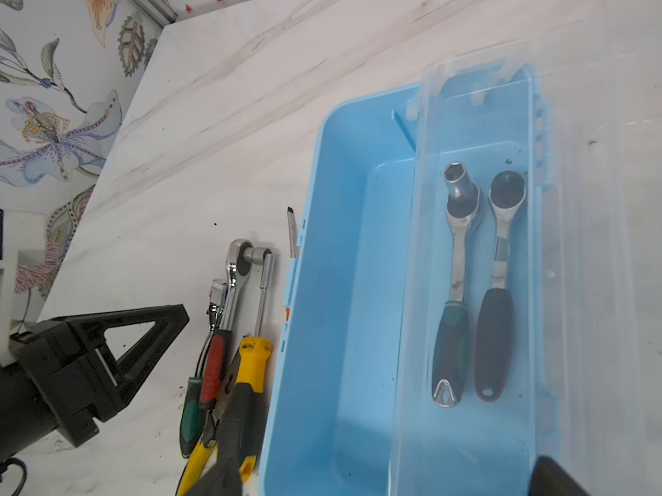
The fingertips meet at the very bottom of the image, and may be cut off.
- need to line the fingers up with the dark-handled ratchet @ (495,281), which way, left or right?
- right
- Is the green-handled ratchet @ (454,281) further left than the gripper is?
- no
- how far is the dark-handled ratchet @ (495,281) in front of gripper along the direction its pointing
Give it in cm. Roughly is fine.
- about 15 cm
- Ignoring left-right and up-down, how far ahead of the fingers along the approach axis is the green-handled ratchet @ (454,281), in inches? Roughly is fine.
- about 7 in
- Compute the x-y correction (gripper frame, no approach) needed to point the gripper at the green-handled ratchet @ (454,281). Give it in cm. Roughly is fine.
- right 5 cm; down 3 cm
